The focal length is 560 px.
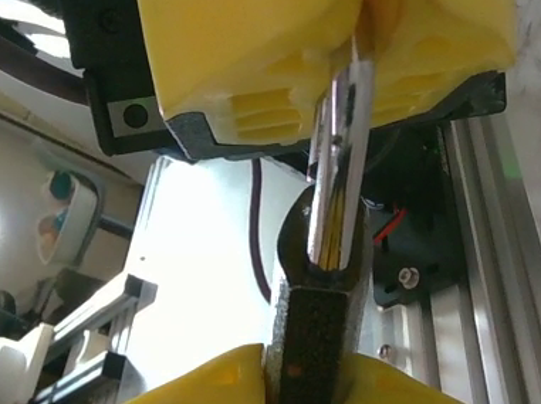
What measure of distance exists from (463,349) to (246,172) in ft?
1.254

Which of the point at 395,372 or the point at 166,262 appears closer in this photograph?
the point at 395,372

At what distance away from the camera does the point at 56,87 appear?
140mm

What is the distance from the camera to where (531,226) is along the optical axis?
0.310 m

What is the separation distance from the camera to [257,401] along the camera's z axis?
0.076 metres

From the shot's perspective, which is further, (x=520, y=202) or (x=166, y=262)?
(x=166, y=262)

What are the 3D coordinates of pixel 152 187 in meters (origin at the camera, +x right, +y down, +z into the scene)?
(-0.193, -0.025, 0.932)

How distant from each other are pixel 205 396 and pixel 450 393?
0.895ft

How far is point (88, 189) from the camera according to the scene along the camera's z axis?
1.791 meters

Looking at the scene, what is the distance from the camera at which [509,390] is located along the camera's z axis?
0.933ft

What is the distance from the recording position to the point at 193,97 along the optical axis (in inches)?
2.68

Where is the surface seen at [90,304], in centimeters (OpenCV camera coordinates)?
(-26.5, 15.0, 84.5)

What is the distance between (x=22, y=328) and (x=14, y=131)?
5.941ft

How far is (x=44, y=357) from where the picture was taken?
0.955m

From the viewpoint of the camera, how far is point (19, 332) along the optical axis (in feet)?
5.149

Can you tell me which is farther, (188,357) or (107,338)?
(107,338)

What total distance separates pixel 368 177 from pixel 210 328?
278 millimetres

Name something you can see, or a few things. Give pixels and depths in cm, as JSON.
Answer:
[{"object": "dark padlock", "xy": [307, 372], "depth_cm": 7.4}, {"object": "silver metal stem", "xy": [337, 159], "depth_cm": 6.1}]
